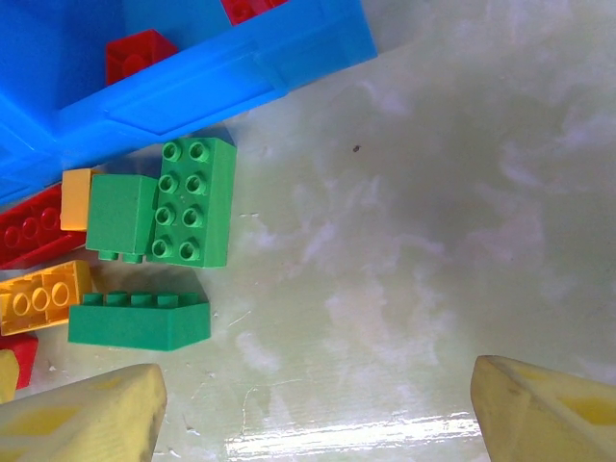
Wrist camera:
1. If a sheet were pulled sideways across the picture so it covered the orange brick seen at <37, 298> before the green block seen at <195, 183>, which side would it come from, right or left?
left
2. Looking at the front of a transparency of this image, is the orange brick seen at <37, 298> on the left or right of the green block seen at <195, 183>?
left
